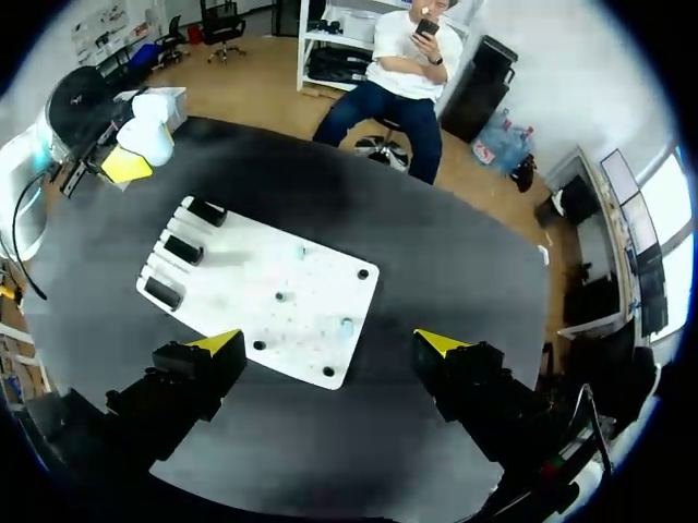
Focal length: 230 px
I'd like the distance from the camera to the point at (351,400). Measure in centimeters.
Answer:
22.9cm.
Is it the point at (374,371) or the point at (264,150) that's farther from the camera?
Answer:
The point at (264,150).
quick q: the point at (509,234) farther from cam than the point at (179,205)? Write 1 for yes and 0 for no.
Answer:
1
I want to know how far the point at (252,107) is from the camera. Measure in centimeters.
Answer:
149.3cm.
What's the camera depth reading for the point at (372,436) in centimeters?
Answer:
21.2cm.
